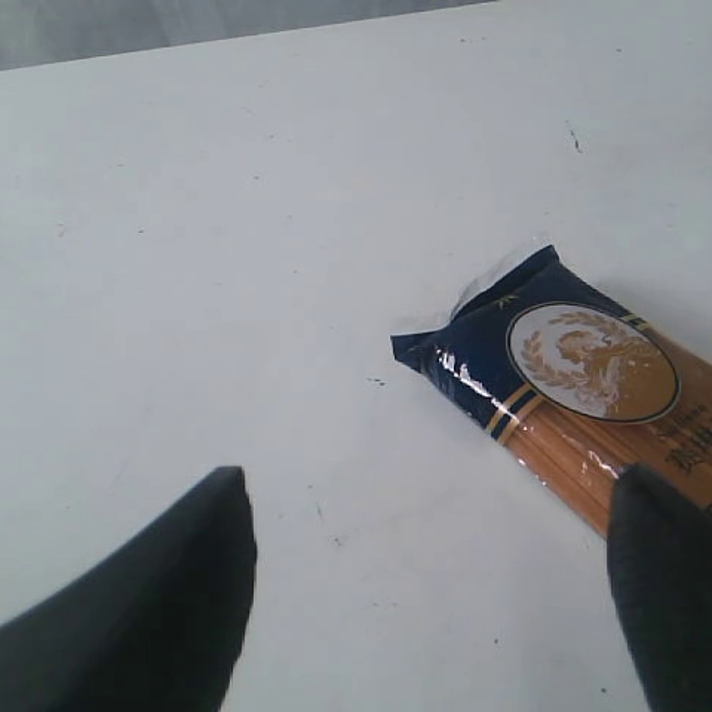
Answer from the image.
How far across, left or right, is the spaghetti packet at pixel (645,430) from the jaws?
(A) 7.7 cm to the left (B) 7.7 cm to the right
B
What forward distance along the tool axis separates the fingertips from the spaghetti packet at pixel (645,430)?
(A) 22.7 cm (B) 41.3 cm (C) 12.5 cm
C
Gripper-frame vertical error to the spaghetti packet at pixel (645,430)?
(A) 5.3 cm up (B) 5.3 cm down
B
